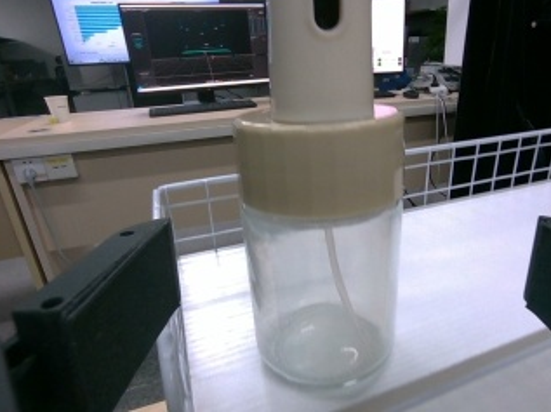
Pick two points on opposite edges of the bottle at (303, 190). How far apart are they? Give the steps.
Real span ≈ 5.6 cm
Endpoints: (240, 190), (402, 190)
Apparent span = 402 - 240 = 162 px
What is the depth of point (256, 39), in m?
1.652
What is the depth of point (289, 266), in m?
0.129
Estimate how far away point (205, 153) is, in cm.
137.2
